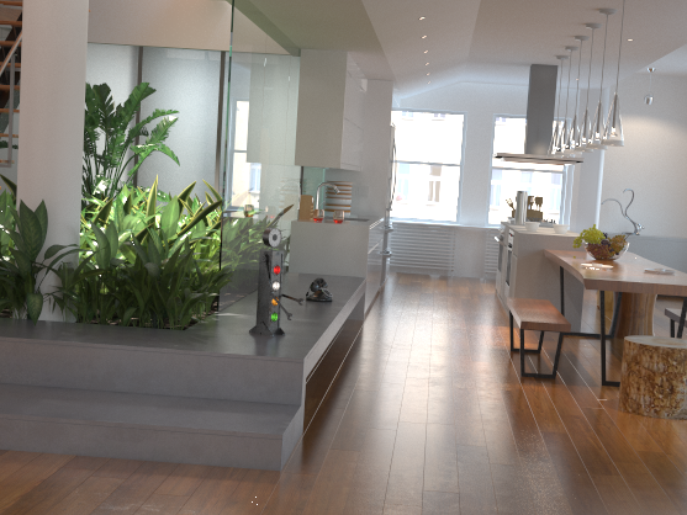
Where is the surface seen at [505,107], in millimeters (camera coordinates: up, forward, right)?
(1943, 14175, 2099)

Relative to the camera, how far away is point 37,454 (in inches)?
179

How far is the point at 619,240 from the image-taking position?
330 inches

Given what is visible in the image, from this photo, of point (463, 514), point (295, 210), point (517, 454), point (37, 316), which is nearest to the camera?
point (463, 514)

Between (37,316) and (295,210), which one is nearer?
(37,316)

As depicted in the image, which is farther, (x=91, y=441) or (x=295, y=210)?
(x=295, y=210)

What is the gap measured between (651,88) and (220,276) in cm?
881

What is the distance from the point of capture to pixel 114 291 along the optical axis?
5.80m

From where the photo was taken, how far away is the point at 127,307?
5.81m

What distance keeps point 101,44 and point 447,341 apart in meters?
4.30

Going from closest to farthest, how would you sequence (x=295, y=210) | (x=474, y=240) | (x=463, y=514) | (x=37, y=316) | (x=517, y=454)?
(x=463, y=514) < (x=517, y=454) < (x=37, y=316) < (x=295, y=210) < (x=474, y=240)

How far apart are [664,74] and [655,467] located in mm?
9297

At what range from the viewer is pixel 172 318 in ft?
19.6

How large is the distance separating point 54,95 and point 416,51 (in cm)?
456

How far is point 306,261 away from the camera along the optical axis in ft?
30.8

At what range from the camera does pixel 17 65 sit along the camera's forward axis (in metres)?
7.67

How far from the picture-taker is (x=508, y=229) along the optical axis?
10.8 m

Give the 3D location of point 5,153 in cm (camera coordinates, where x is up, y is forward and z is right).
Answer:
(88, 943, -286)

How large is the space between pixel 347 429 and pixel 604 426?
141 centimetres

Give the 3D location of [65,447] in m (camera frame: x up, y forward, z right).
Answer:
(-0.79, 4.56, -1.15)

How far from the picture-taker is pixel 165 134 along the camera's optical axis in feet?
30.5

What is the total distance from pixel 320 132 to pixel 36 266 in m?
4.03

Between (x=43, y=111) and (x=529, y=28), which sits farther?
(x=529, y=28)
